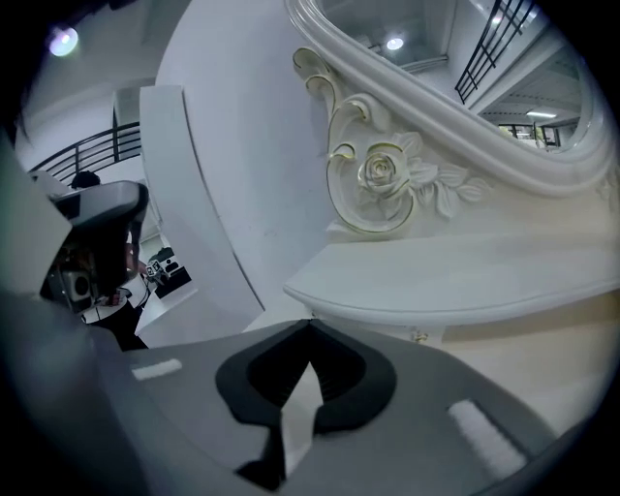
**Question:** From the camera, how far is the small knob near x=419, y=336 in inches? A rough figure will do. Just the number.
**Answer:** 4

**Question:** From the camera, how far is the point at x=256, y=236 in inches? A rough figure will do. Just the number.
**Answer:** 20

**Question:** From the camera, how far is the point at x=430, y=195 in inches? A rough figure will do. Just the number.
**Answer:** 6

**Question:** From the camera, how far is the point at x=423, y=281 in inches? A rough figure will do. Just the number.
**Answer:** 4

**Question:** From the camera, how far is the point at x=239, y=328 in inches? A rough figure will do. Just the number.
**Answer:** 28

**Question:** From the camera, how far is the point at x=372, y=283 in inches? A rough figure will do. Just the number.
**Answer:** 5

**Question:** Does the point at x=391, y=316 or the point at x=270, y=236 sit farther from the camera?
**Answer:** point at x=270, y=236

